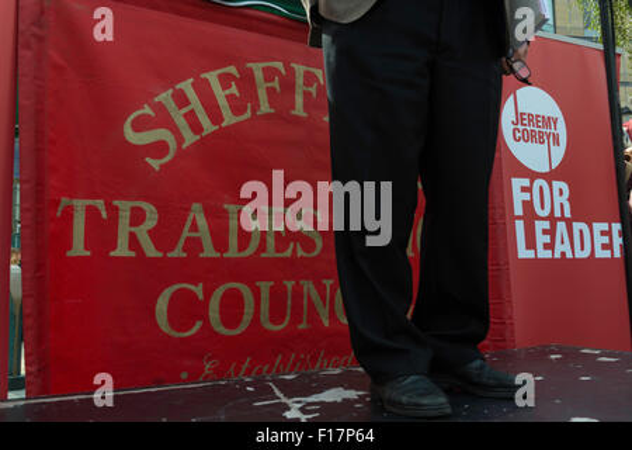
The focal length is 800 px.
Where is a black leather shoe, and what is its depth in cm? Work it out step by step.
Position in the image: (479, 380)
Endpoints: (431, 374), (518, 386)
Size in pixels = sqrt((518 - 431)^2 + (386 - 374)^2) = 88 px
Real size ≈ 24.0 cm
Depth = focal length * real size / size in pixels = 800 * 24.0 / 88 = 218.2 cm
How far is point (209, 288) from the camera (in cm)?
279.8
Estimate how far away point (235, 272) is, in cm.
284.8
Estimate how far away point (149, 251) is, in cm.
271.7
